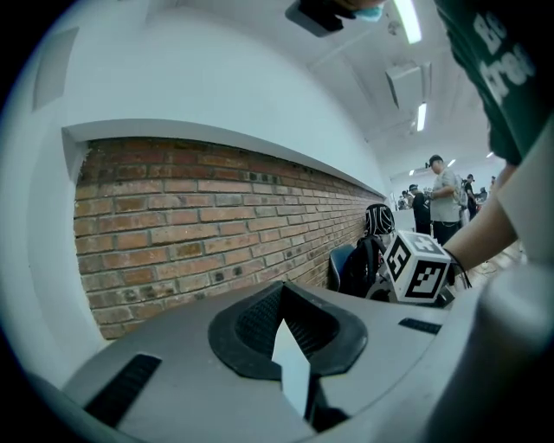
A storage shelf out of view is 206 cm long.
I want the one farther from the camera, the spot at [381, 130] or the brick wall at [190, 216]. It would be the spot at [381, 130].
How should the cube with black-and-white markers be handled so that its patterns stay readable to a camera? Avoid covering or scuffing its markers
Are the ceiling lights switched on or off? Switched on
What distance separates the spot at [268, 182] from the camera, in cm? It's 66.7 centimeters away.
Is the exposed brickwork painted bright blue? No, the bricks are a reddish-brown and tan mix.
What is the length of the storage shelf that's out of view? 206 cm
